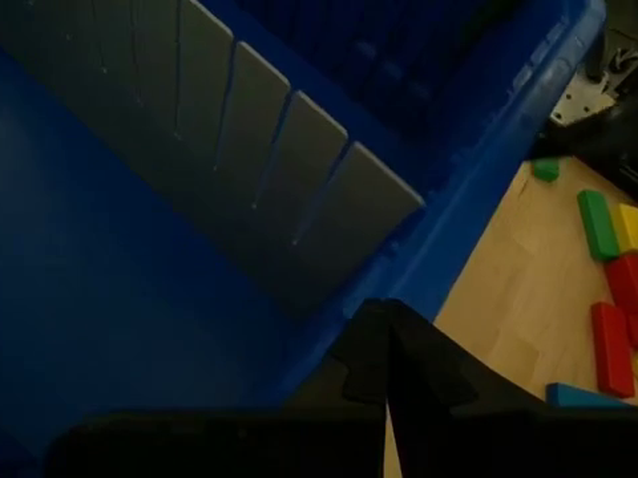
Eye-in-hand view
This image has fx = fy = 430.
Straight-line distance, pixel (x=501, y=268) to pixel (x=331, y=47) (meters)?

0.276

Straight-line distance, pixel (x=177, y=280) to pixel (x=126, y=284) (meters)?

0.033

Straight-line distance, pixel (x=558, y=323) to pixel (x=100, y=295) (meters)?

0.408

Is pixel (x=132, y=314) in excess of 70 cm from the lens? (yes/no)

no

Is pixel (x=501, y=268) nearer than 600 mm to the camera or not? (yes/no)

yes

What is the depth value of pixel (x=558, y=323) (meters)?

0.415

